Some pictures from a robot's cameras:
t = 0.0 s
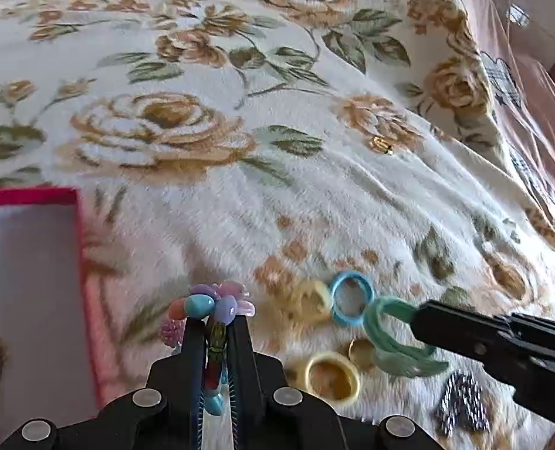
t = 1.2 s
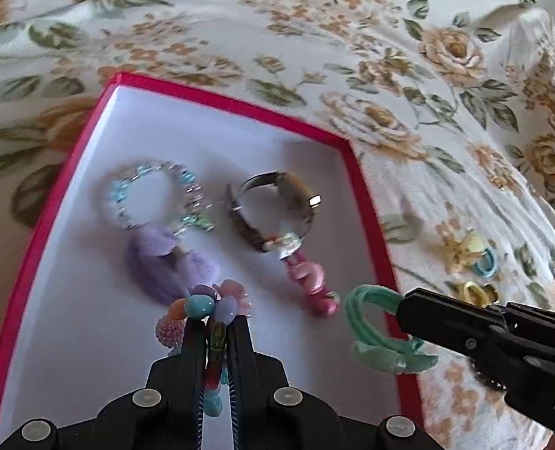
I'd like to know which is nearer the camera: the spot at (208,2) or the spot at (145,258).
The spot at (145,258)
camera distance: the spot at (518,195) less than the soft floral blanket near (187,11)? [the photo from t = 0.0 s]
No
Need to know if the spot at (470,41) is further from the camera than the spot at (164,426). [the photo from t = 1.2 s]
Yes
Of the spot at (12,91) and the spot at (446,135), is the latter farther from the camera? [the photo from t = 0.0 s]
Yes
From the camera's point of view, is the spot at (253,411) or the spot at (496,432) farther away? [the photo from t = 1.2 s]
The spot at (496,432)
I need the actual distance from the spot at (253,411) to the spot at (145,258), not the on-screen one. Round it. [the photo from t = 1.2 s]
~0.13 meters
